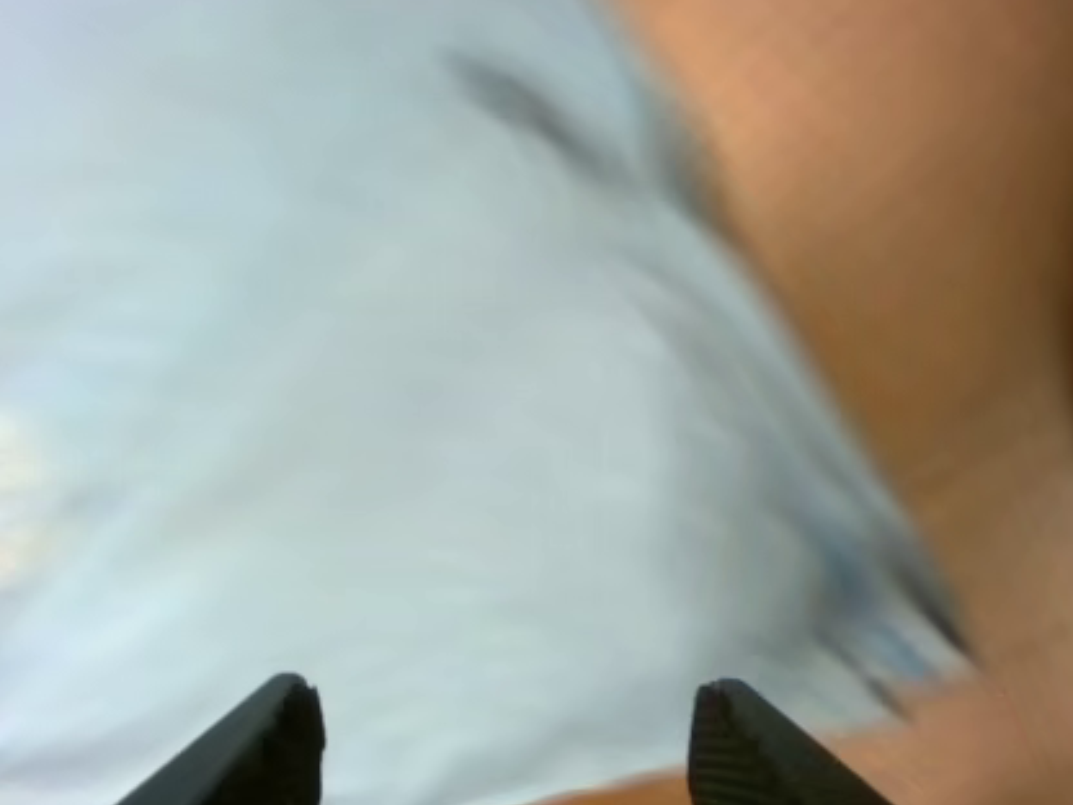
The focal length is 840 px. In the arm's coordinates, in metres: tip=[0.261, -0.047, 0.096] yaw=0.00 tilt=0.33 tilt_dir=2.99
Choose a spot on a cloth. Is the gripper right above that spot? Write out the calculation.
Cloth: at (243, 362)
Spot straight below the gripper: (663, 398)
Error right in the image ≈ -0.116 m
Error up in the image ≈ -0.006 m, after correcting for the viewing angle (in raw pixels, the point is above the landing spot)
Image right, in the arm's axes = (cos(yaw), sin(yaw)) = (cos(0.00), sin(0.00)) = (1.000, 0.000)
Image up, in the arm's axes = (-sin(yaw), cos(yaw)) = (0.000, 1.000)
Move = error right * image right + error up * image up = -0.116 * (1.000, 0.000) + (-0.006) * (0.000, 1.000) = (-0.116, -0.006) m
New position = tip + move = (0.261, -0.047) + (-0.116, -0.006) = (0.145, -0.053) m
Distance to move = sqrt((-0.116)^2 + (-0.006)^2) = 0.116 m
Lined up (within 0.02 m)? 0.116 >= 0.02, so no
